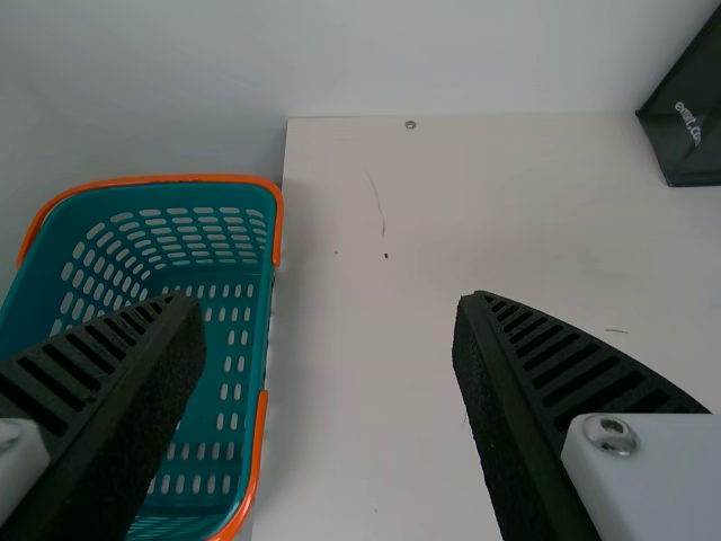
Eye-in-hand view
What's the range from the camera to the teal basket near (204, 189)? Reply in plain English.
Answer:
0.492 m, roughly.
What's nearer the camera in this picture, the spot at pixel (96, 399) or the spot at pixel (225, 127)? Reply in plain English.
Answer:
It looks like the spot at pixel (96, 399) is nearer.
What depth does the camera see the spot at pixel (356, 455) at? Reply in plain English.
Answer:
It's roughly 0.401 m from the lens.
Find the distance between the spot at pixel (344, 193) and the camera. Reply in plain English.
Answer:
About 0.540 m from the camera.
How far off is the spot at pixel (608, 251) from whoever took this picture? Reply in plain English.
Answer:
0.495 m, roughly.
